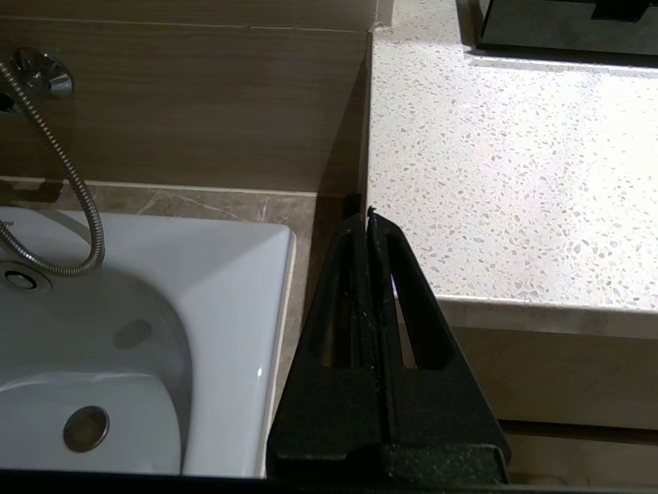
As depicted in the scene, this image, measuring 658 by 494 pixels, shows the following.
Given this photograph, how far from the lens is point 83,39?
39.5 centimetres

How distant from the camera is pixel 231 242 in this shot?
1.542 ft

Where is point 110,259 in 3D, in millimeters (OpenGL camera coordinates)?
(-224, -13, -454)

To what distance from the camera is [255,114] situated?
455mm

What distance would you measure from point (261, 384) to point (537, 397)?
0.231 metres

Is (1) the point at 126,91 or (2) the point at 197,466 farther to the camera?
(1) the point at 126,91

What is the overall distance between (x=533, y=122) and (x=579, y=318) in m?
0.177

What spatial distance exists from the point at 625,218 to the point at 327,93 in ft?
0.904

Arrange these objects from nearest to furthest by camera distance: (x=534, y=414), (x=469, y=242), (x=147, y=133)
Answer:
1. (x=469, y=242)
2. (x=534, y=414)
3. (x=147, y=133)

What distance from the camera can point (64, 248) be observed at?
0.444m

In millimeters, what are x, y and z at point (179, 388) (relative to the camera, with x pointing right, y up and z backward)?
(-170, -161, -502)

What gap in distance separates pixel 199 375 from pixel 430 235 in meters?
0.240

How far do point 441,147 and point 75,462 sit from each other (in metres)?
0.507

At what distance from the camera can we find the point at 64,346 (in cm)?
52.4

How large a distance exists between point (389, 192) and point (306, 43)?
171 mm

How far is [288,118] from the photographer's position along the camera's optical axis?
18.04 inches

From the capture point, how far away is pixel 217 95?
43.8 centimetres

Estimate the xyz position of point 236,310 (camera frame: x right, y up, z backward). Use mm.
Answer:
(-90, -61, -430)

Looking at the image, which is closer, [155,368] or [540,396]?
[540,396]

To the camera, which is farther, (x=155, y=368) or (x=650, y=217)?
(x=155, y=368)

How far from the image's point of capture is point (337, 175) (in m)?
0.517

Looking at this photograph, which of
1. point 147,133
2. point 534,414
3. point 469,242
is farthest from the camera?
point 147,133

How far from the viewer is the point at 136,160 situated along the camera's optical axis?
1.651 feet
